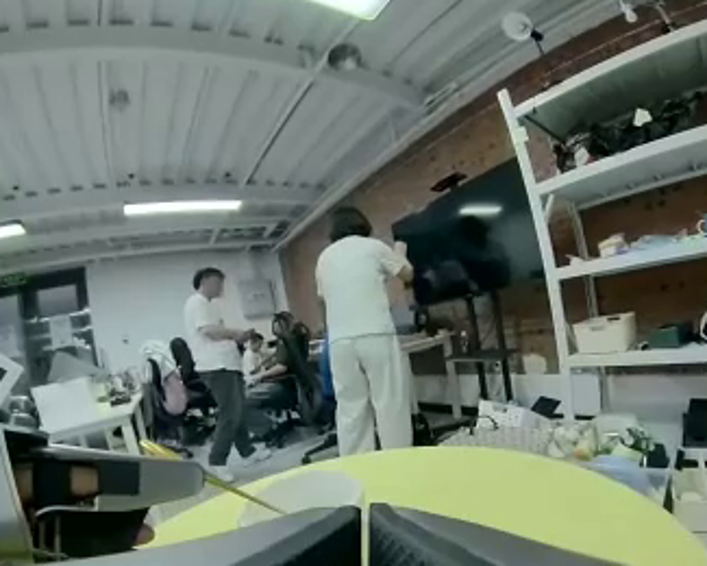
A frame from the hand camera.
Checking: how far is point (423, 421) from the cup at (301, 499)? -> 2.2 m
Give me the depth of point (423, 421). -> 2.2 m
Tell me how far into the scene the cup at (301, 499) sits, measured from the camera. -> 0.2 m
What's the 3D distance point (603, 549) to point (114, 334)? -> 5.8 m
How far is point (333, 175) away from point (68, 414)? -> 4.1 m
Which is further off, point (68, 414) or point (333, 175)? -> Point (333, 175)
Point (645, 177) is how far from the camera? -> 1.5 m
